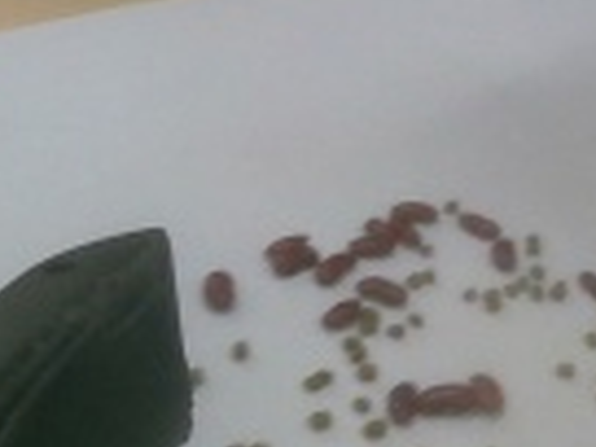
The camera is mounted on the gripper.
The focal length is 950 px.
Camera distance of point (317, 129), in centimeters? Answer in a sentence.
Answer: Measured from the camera, point (317, 129) is 38.8 centimeters away.
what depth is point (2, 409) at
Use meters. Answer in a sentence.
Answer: Looking through the camera, point (2, 409) is about 0.071 meters away.
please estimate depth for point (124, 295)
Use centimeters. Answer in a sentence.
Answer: Seen from the camera, point (124, 295) lies at a depth of 8.7 centimeters.
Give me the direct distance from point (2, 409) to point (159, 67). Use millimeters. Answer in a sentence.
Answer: In the real scene, point (2, 409) and point (159, 67) are separated by 364 millimeters, point to point.
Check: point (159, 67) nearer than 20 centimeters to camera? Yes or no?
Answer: no
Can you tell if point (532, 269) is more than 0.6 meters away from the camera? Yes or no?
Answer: no
